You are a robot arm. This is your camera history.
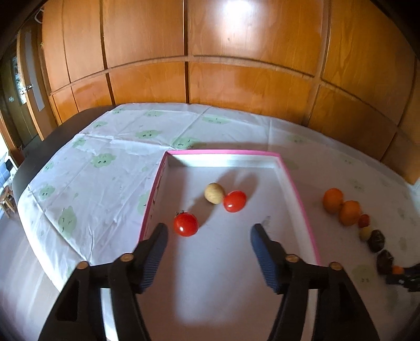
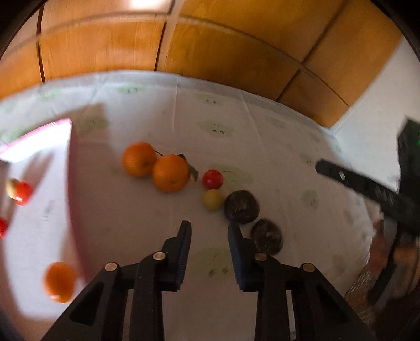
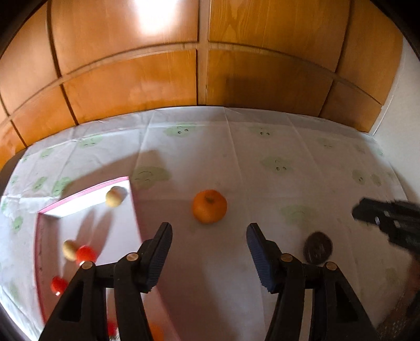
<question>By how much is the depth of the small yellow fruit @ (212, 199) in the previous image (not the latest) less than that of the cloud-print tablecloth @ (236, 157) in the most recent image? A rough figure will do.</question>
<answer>0.08 m</answer>
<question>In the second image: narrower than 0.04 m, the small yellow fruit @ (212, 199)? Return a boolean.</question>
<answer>true</answer>
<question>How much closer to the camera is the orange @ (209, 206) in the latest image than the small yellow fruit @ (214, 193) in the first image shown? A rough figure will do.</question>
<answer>0.03 m</answer>
